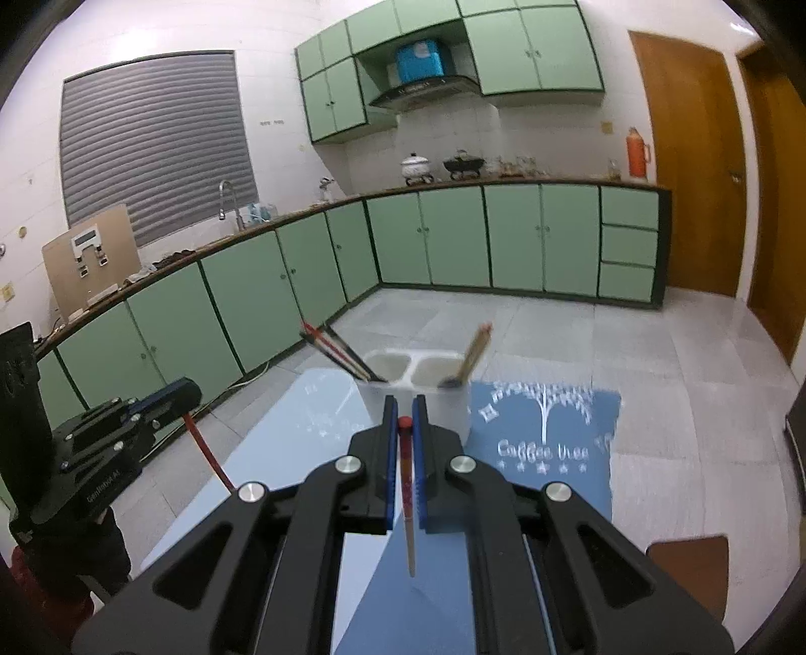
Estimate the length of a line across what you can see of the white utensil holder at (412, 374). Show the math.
Real span ~ 14.3 cm
Edges: (360, 394), (469, 398)
Span in pixels = sqrt((469 - 360)**2 + (398 - 394)**2) = 109 px
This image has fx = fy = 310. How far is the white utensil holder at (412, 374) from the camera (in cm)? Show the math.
Distance from the camera = focal length * real span / span in pixels = 310 * 14.3 / 109 = 40.7 cm
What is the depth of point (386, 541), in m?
0.30
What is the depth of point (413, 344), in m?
1.69
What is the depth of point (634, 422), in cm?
89.8
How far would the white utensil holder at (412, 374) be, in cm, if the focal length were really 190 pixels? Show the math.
Distance from the camera = focal length * real span / span in pixels = 190 * 14.3 / 109 = 24.9 cm
